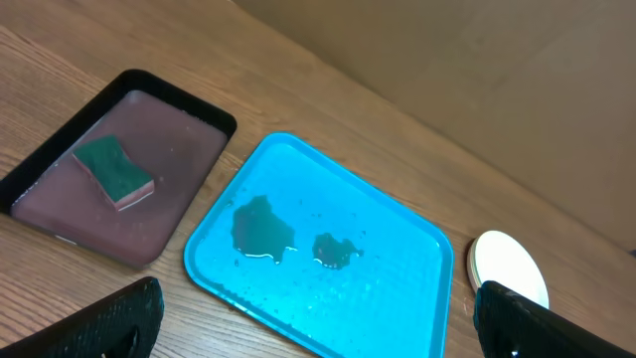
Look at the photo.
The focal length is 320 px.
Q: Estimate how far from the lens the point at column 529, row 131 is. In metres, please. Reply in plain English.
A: The distance from the camera to the point at column 529, row 131 is 0.734m.
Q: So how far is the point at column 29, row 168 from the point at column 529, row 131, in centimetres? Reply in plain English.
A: Between the point at column 29, row 168 and the point at column 529, row 131, the distance is 90.3cm.
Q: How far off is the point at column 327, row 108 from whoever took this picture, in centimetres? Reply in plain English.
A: In camera coordinates, the point at column 327, row 108 has a depth of 68.8cm.
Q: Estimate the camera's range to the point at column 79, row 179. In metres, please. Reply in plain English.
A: The camera sees the point at column 79, row 179 at a depth of 0.413m.
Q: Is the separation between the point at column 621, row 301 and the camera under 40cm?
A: no
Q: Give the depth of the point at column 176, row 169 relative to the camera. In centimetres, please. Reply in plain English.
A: The estimated depth of the point at column 176, row 169 from the camera is 47.6cm.
